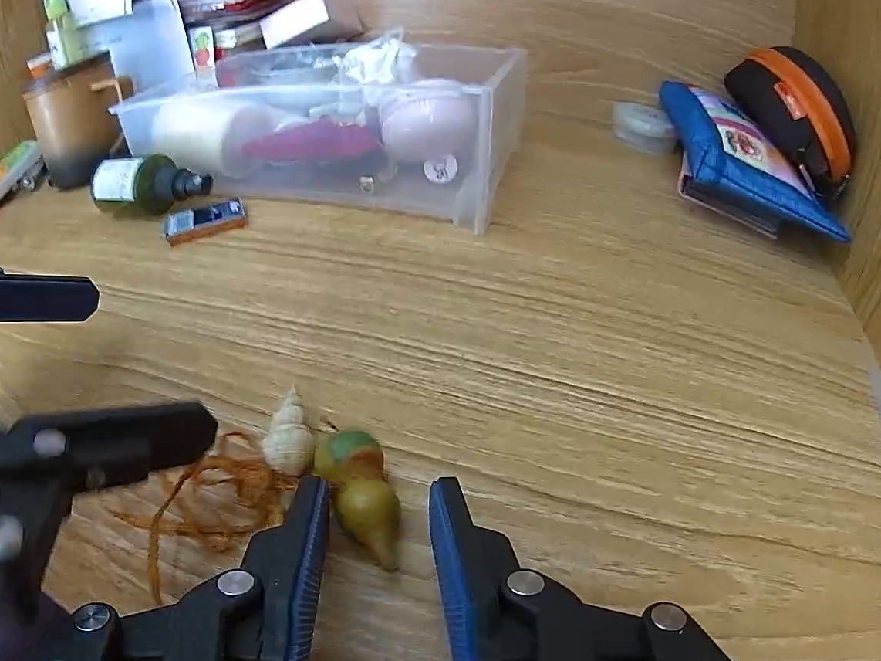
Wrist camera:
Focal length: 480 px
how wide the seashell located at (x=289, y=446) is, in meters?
roughly 0.015 m
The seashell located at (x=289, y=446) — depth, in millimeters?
roughly 133 mm
